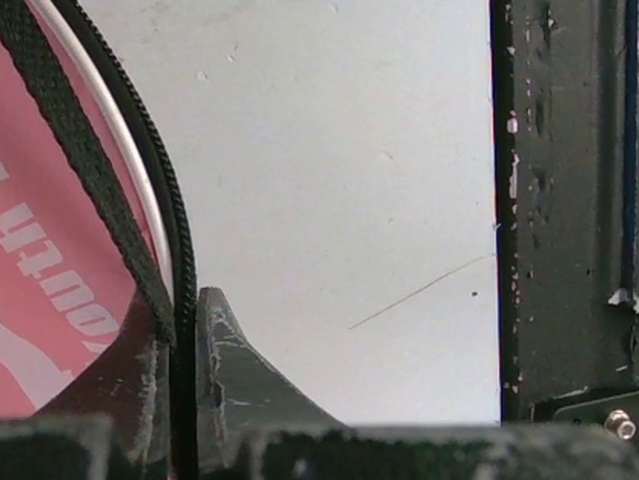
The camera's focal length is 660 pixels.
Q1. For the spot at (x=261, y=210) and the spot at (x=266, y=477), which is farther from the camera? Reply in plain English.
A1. In terms of distance to the camera, between the spot at (x=261, y=210) and the spot at (x=266, y=477) the larger belongs to the spot at (x=261, y=210).

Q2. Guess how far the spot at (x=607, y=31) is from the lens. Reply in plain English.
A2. The camera sees the spot at (x=607, y=31) at a depth of 31.3 cm.

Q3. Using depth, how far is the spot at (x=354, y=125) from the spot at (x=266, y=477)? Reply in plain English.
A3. The estimated distance from the spot at (x=266, y=477) to the spot at (x=354, y=125) is 25.7 cm.

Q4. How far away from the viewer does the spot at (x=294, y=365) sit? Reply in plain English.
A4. The estimated depth of the spot at (x=294, y=365) from the camera is 29.4 cm.

